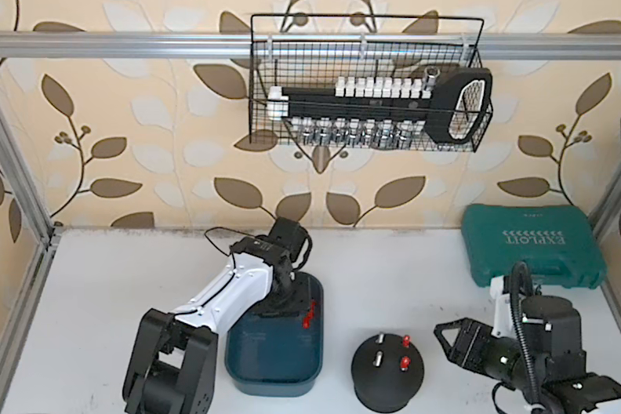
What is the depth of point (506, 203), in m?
1.215
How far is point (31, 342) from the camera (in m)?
1.059
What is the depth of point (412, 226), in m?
1.231
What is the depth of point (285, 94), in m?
0.843
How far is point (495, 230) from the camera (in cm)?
117.5
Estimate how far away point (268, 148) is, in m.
1.119
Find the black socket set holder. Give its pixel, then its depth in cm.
(455, 104), 85.3 cm
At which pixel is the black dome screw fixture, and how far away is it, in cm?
(375, 397), 94.0 cm
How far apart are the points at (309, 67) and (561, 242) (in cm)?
60.4
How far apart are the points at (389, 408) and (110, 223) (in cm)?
71.5
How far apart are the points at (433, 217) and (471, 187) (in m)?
0.101
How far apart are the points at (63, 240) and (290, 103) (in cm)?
63.3
